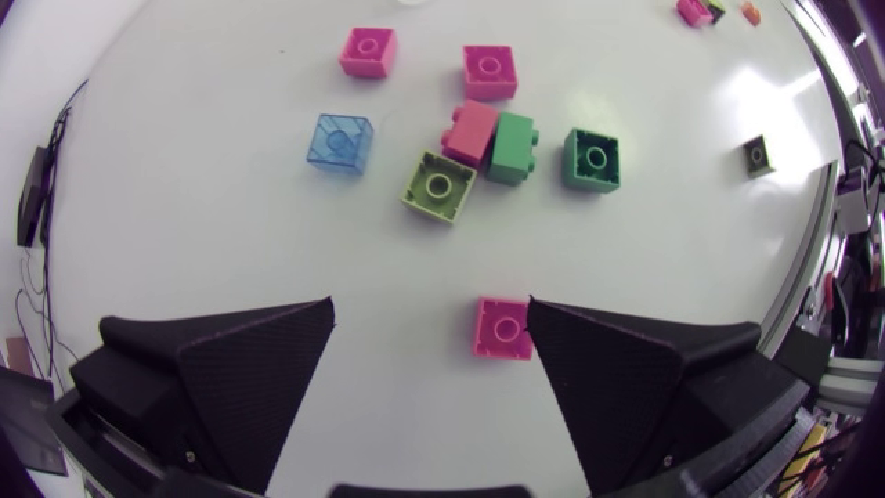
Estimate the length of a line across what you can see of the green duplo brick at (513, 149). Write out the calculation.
Actual size ≈ 2.1 cm
Edges: (494, 145), (532, 154)
Apparent size = √((532 - 494)² + (154 - 145)²) = 39 px
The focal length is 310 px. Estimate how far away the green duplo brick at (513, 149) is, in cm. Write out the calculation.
Depth = focal length · actual size / apparent size = 310 · 2.1 / 39 = 16.7 cm
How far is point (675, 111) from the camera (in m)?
0.182
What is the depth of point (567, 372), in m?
0.076
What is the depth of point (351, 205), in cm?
19.0
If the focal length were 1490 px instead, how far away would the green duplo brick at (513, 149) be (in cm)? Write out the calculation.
Depth = focal length · actual size / apparent size = 1490 · 2.1 / 39 = 80.2 cm
